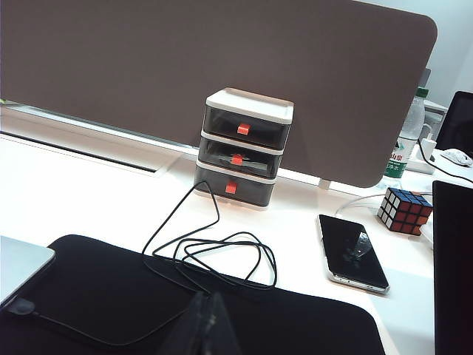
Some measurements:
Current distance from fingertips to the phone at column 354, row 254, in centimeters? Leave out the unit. 40.6
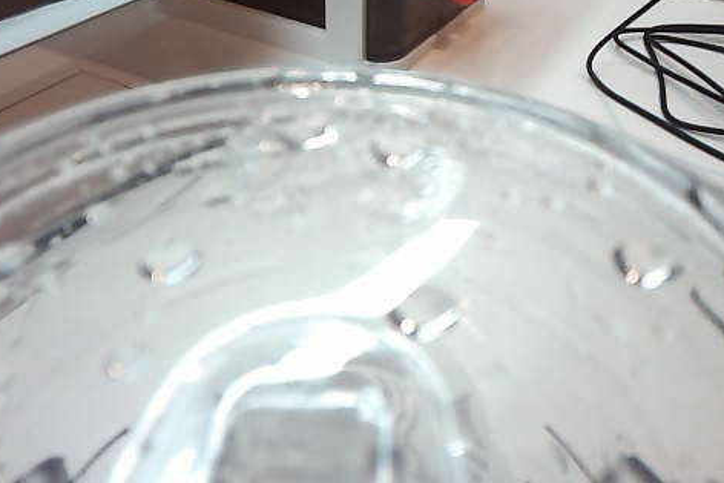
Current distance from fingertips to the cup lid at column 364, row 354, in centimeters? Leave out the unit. 11.4
